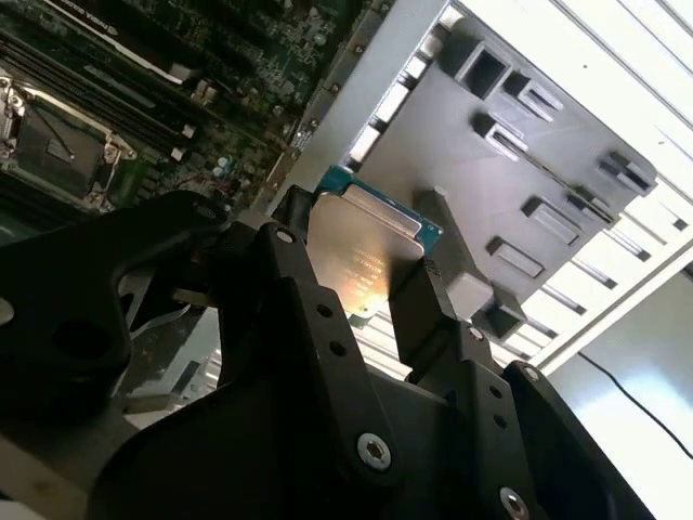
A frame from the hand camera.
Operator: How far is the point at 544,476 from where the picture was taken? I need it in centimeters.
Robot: 9.5
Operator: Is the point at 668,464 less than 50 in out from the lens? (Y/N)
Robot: Y.
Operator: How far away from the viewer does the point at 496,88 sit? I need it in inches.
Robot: 11.4
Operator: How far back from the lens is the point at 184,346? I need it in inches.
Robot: 9.5
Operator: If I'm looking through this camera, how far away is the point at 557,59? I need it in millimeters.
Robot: 324
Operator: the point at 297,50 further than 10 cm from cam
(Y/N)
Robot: Y.
